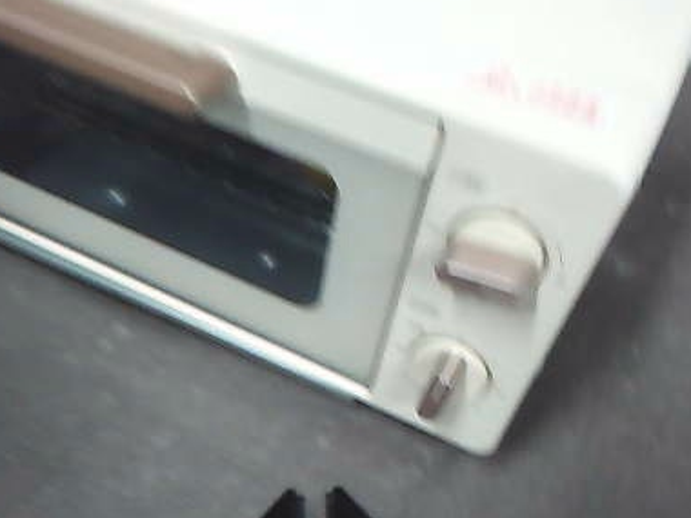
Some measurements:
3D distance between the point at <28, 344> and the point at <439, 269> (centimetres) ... 24.7
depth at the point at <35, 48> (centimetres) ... 30.6
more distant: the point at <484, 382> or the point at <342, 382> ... point at <342, 382>
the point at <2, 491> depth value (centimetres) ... 37.1
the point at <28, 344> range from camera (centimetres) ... 43.0
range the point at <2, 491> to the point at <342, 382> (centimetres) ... 16.8
